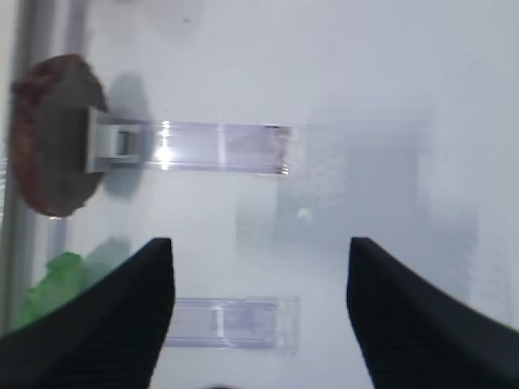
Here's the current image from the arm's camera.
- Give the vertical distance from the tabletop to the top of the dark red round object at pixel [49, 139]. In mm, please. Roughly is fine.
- 97 mm
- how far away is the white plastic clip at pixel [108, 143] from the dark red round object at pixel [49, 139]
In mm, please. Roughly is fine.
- 43 mm
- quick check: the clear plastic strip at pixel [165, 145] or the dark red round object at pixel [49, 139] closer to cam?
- The dark red round object
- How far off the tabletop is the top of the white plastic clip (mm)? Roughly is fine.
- 49 mm
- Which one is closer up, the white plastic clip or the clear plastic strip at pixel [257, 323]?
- The white plastic clip
